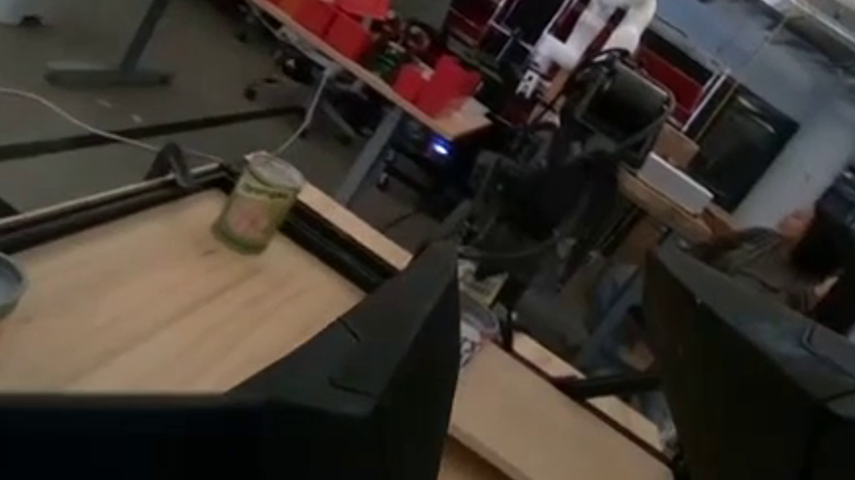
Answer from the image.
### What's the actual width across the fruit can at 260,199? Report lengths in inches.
2.5

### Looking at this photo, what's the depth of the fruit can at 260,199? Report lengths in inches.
28.9

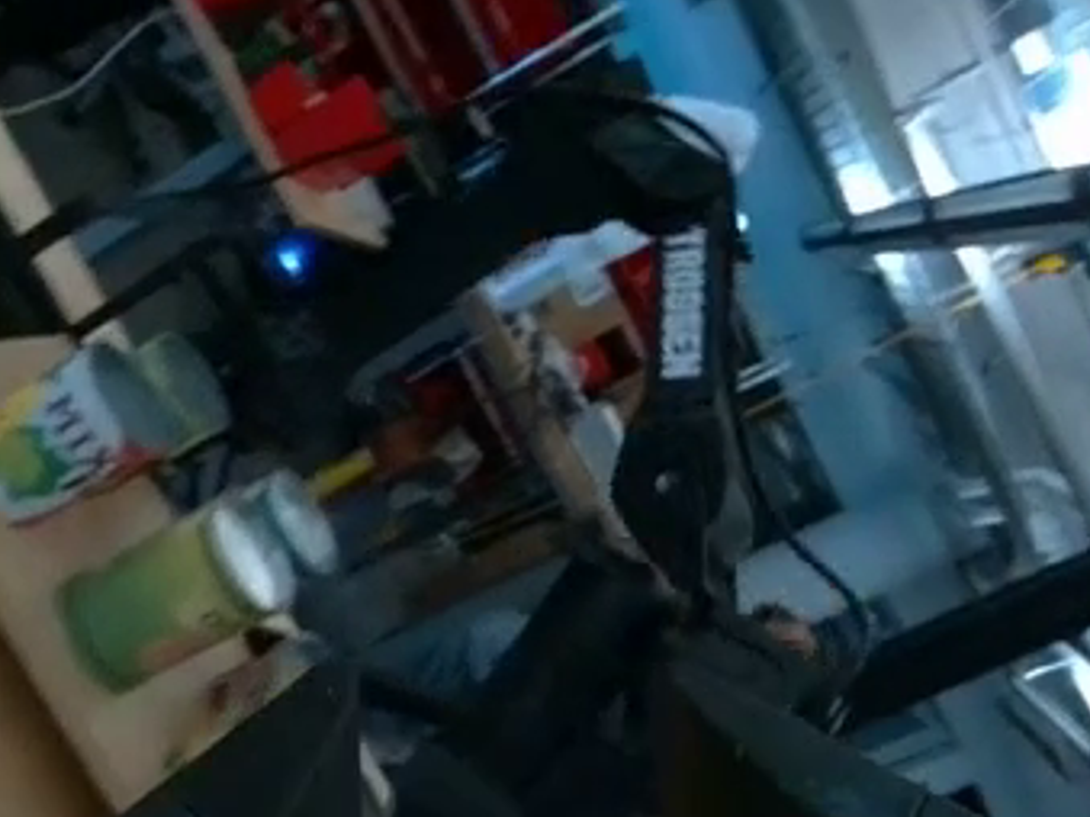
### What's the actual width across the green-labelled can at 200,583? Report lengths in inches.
2.5

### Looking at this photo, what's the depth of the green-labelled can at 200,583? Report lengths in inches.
20.3

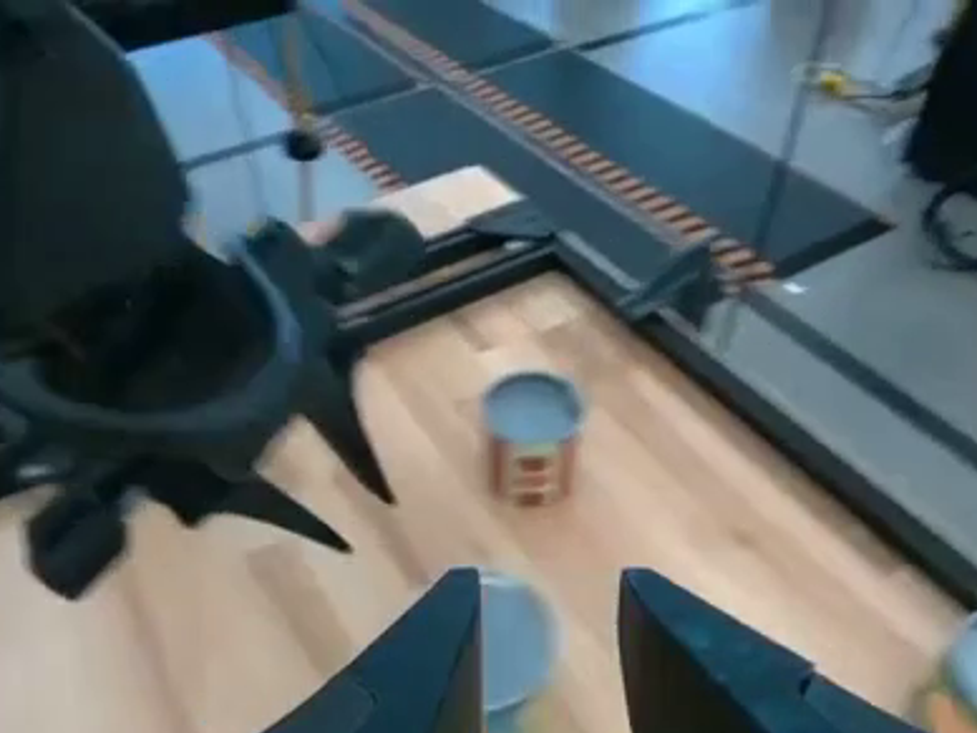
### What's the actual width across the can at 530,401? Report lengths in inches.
2.0

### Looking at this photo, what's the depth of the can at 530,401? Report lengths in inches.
20.0

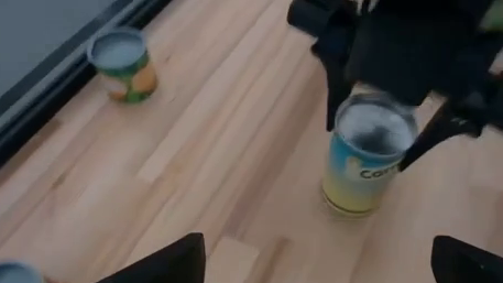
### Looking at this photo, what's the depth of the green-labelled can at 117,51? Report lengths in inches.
16.1

